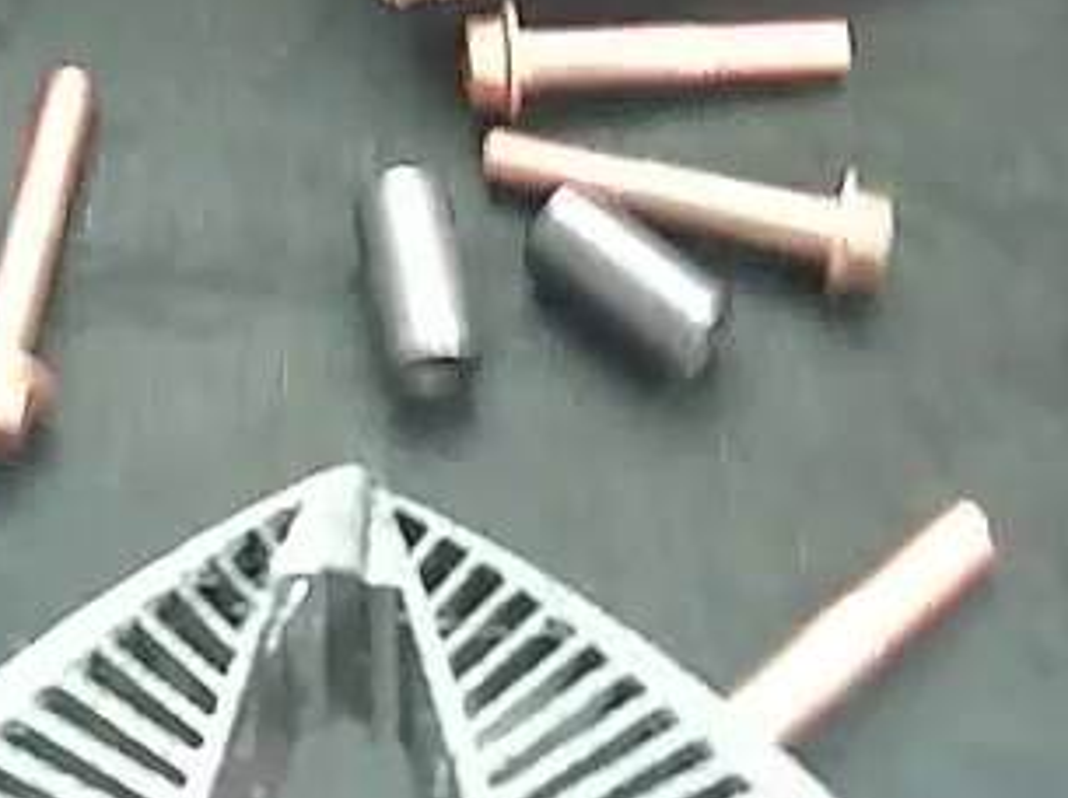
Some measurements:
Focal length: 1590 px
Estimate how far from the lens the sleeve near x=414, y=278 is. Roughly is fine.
10 in
